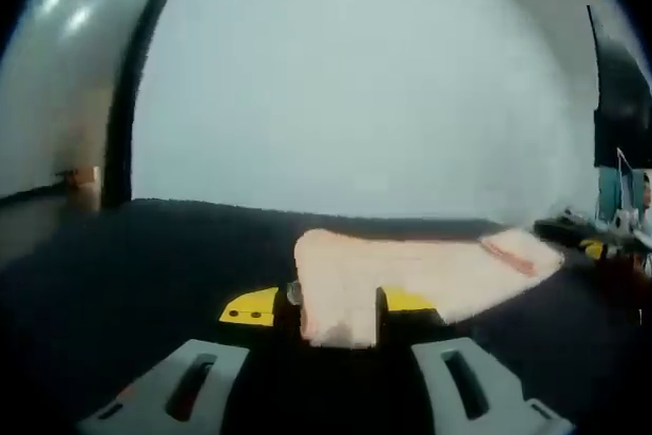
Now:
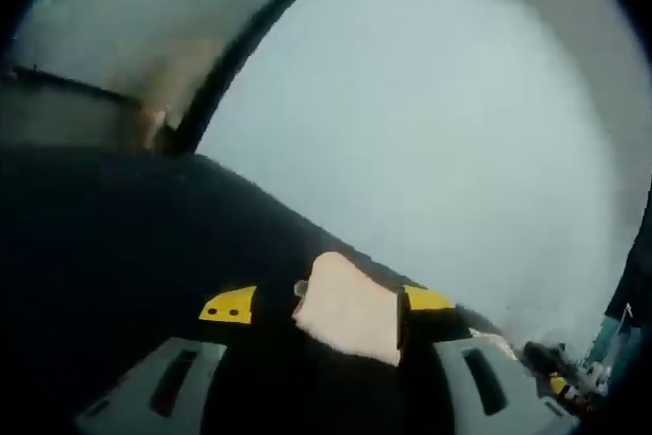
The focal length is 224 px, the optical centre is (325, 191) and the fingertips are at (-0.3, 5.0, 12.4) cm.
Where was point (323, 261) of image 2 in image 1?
[304, 246]
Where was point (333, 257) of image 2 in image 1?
[317, 235]
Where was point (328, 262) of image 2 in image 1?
[311, 245]
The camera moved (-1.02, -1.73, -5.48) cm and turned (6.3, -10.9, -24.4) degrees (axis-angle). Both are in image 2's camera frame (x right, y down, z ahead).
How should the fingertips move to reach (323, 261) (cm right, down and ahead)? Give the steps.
In image 1: (304, 246)
Lens distortion: small
With the camera's turn undone = (304, 246) rotated by (-6.3, 10.9, 24.4) degrees = (319, 267)
Disparity in y = 267 - 261 = 6 px, too small to triangulate
Depth: about 30.4 cm
Right of the camera: about -0.4 cm
Down from the camera: about 9.8 cm
From the fingertips = (right, down, depth) - fingertips = (-0.4, 9.8, 30.4) - (-0.3, 5.0, 12.4) = (-0.1, 4.8, 18.0) cm
Between the fingers? no
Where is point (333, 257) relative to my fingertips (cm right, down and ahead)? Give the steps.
In image 1: (317, 235)
Lens distortion: small
With the camera's turn undone = (317, 235) rotated by (-6.3, 10.9, 24.4) degrees = (336, 262)
Disparity in y = 262 - 257 = 5 px, too small to triangulate
Depth: about 32.1 cm
Right of the camera: about 1.2 cm
Down from the camera: about 9.7 cm
From the fingertips = (right, down, depth) - fingertips = (1.2, 9.7, 32.1) - (-0.3, 5.0, 12.4) = (1.5, 4.7, 19.7) cm
Between the fingers? no
